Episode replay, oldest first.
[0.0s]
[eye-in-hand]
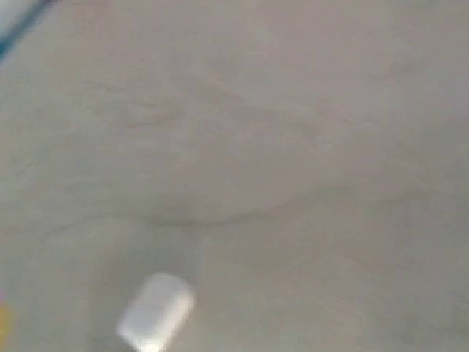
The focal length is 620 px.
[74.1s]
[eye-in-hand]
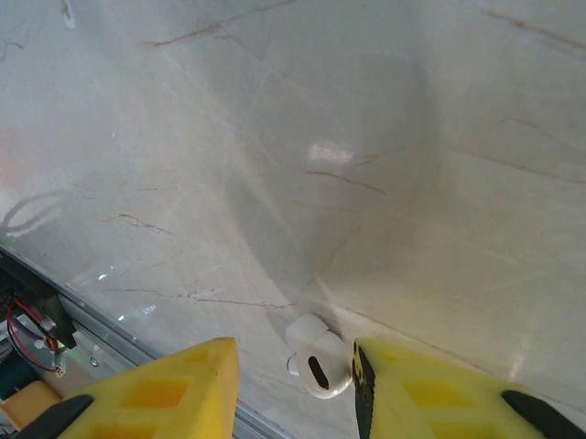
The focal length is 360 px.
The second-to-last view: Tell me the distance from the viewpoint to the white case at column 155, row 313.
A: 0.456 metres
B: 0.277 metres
A: 0.456 metres
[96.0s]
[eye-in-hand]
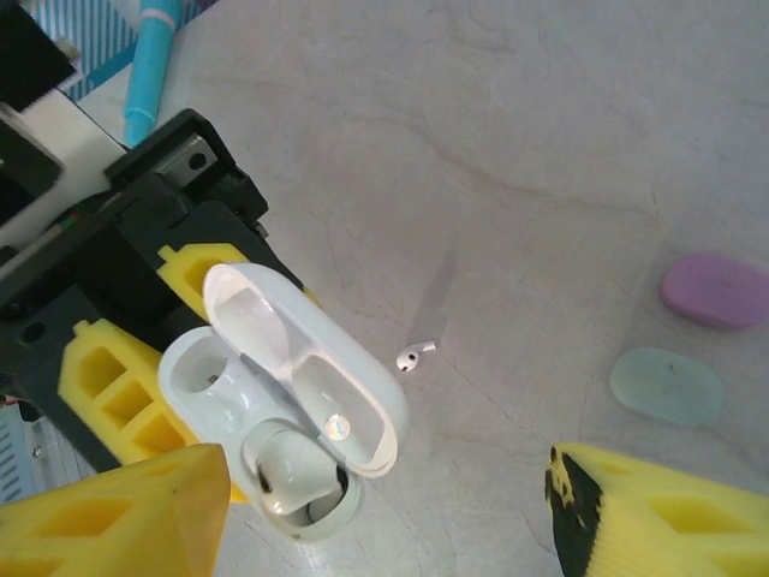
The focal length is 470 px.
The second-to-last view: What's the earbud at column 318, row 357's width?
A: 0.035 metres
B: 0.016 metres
B: 0.016 metres
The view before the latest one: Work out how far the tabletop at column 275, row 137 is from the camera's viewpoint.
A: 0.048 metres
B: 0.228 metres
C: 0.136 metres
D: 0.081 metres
D: 0.081 metres
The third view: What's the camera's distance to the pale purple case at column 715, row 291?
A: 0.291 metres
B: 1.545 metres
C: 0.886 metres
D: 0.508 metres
A: 0.291 metres
